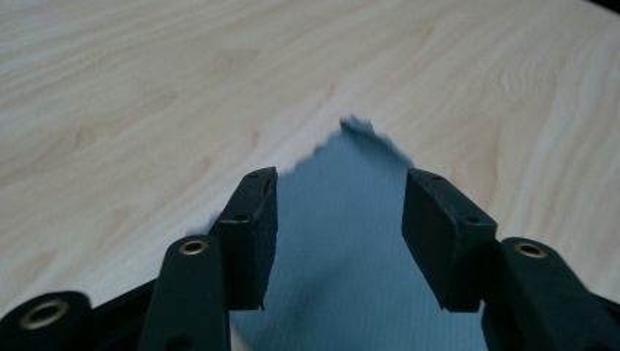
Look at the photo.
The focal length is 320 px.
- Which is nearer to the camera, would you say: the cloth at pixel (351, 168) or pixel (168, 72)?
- The cloth at pixel (351, 168) is nearer the lens.
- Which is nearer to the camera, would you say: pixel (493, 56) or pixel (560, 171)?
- Pixel (560, 171) is nearer the lens.
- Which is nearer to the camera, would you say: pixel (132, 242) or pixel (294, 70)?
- Pixel (132, 242) is nearer the lens.
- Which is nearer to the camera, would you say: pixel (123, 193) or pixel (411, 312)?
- Pixel (411, 312) is nearer the lens.
